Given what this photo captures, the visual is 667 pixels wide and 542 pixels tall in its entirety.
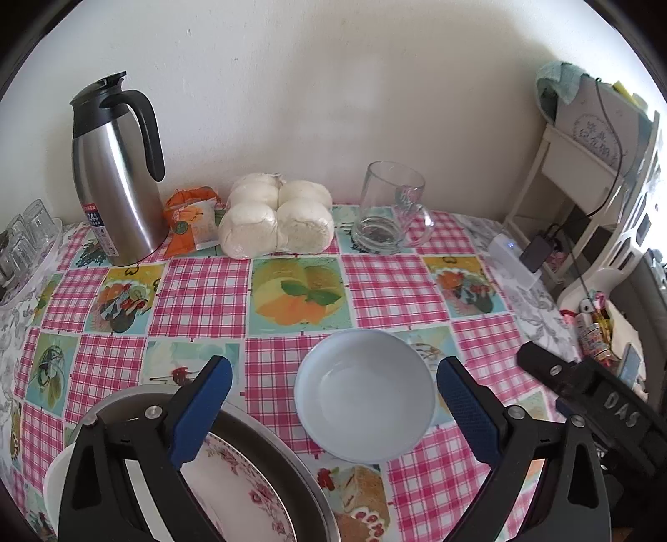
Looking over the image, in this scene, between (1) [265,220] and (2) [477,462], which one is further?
(1) [265,220]

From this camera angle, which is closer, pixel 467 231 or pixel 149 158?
pixel 149 158

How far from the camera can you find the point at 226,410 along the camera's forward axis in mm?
161

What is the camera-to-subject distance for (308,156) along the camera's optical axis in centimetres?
40.9

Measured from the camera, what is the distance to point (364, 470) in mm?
188

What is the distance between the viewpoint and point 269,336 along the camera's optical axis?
265 mm

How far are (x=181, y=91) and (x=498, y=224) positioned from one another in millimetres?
693

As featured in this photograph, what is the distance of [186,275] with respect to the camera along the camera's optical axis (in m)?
0.30

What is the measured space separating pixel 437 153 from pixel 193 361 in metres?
0.53

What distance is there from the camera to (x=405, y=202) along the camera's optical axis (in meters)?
0.30

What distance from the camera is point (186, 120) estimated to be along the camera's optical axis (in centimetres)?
30.7

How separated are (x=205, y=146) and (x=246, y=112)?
9.4cm

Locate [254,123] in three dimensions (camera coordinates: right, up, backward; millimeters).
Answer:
(-127, 268, -345)

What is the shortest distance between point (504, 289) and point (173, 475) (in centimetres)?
45.6

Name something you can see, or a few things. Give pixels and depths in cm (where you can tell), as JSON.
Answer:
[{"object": "tray", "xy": [40, 272]}, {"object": "steel thermos jug", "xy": [115, 175]}, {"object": "metal pan", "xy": [292, 471], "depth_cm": 14.0}, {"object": "orange packet", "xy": [192, 223], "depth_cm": 30.8}, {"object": "glass mug", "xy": [392, 209]}, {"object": "pale blue bowl", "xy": [365, 396], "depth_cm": 21.1}]

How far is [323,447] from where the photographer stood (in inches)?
6.11

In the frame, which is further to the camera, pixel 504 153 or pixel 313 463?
pixel 504 153

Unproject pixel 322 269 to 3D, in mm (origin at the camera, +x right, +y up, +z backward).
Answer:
(-13, 22, -333)
